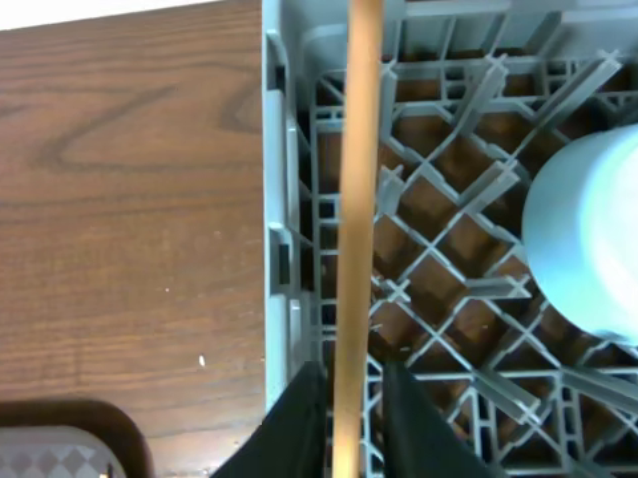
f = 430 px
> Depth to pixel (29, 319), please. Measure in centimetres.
30.5 cm
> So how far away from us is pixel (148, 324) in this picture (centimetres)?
29.6 cm
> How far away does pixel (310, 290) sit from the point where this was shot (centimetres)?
25.7 cm
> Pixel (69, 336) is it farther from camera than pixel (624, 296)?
yes
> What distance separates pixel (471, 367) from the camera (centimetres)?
25.5 cm
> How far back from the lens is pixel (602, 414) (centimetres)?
24.4 cm
